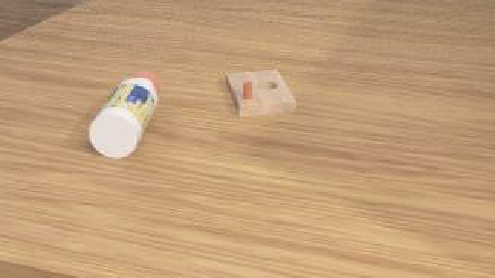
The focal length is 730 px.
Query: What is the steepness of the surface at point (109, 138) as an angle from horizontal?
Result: 90°
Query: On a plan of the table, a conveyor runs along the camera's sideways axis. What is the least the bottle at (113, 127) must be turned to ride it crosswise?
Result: 7°
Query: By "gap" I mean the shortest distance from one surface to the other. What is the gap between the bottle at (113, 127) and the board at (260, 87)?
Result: 7.4cm
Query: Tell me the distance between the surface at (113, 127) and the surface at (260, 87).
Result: 19.6cm
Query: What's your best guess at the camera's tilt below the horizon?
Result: 26°
